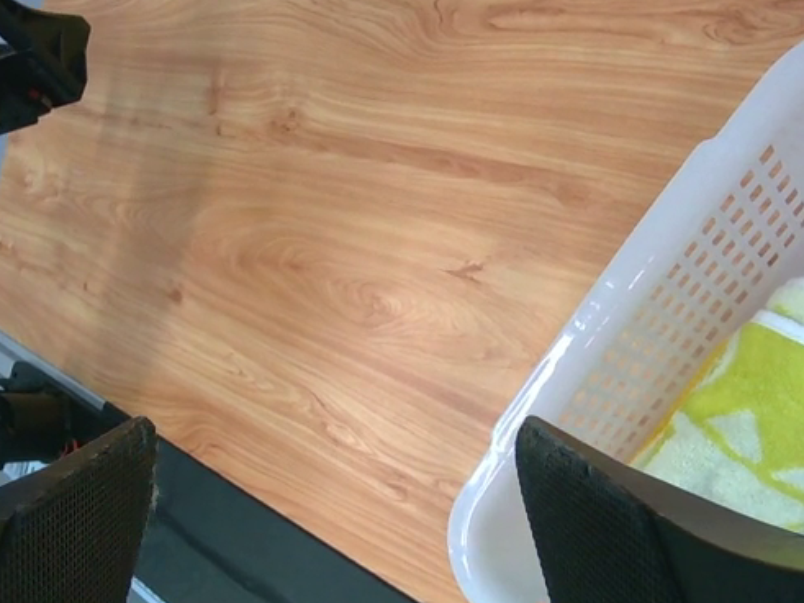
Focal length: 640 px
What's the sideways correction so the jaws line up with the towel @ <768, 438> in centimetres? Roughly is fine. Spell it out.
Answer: right: seventeen centimetres
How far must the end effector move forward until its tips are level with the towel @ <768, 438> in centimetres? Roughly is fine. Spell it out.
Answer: five centimetres
